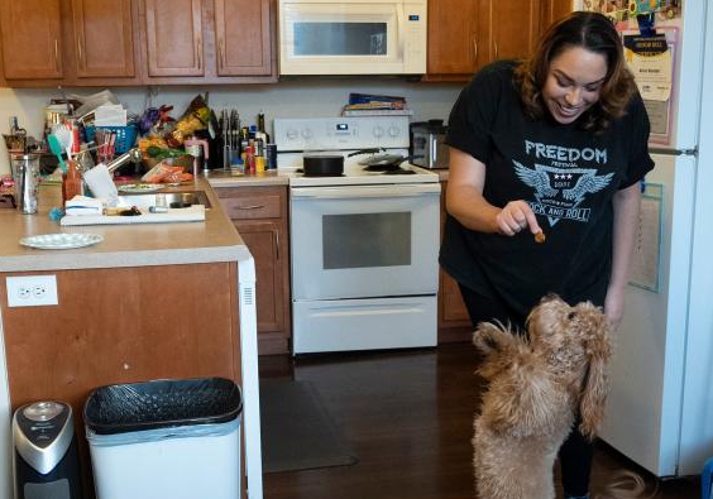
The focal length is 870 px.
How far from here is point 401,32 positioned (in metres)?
4.53

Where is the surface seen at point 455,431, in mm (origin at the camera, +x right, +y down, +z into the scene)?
(364, 674, 3244)

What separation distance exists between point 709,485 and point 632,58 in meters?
1.30

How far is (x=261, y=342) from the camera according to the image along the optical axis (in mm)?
4279

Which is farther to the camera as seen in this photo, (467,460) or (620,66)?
(467,460)

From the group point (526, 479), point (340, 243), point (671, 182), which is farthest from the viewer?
point (340, 243)

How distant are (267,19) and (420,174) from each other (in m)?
1.10

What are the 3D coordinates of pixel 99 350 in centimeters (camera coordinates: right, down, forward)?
(-62, 24, 203)

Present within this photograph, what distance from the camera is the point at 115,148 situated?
410cm

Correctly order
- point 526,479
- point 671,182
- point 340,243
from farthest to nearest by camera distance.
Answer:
1. point 340,243
2. point 671,182
3. point 526,479

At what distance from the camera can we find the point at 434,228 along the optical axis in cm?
432

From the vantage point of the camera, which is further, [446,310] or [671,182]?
[446,310]

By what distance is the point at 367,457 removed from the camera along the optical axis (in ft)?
9.75

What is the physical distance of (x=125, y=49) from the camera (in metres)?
4.30

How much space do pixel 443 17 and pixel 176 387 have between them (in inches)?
124

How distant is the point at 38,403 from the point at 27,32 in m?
2.80

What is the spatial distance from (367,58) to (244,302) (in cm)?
263

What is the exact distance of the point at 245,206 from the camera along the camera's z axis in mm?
4166

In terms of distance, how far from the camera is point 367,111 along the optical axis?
4772 mm

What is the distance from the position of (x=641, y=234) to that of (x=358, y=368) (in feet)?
5.34

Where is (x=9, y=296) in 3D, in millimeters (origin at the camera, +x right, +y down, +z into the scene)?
(-802, 106, 1946)

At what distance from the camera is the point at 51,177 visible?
12.0ft

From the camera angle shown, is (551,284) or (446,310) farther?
(446,310)
